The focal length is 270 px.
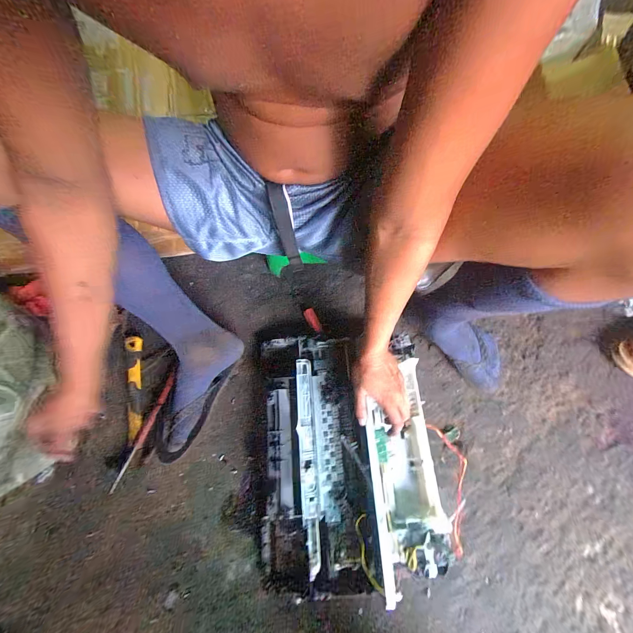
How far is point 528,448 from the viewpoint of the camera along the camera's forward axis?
1.814 feet

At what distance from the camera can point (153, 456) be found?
21.79 inches

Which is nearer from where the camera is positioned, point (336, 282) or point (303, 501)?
point (303, 501)

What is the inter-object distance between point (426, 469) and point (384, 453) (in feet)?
0.268

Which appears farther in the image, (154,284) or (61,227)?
(154,284)

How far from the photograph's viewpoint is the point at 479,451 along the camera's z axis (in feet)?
1.812

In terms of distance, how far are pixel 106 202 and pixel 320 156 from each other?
28.0cm

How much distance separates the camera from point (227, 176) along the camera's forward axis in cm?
41.3

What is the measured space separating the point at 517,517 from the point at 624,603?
0.617 ft

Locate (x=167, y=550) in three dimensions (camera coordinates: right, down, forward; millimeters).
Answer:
(-280, 439, 513)

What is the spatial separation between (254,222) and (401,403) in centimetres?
39.4

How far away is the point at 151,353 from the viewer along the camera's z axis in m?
0.626

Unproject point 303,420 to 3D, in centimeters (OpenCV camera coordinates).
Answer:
(-2.4, 19.7, 52.0)

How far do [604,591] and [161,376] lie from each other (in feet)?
3.019

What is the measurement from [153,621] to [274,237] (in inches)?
27.70

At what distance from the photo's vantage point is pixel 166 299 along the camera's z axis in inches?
20.09

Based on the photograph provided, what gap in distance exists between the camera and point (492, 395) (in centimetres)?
58.1

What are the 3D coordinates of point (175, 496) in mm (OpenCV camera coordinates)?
(-280, 359, 543)

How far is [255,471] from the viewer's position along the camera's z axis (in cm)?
55.6

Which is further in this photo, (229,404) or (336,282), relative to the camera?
(336,282)

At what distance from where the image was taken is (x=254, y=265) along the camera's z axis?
0.707 metres
